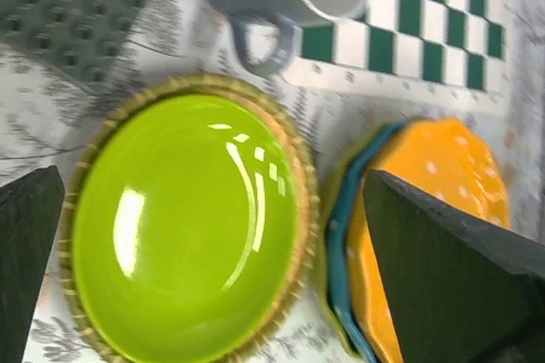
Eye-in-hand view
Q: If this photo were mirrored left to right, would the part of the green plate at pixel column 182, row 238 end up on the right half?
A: yes
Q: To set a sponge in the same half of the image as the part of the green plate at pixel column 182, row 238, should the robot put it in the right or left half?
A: left
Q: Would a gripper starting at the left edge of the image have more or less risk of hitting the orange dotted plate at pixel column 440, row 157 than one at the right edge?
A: less
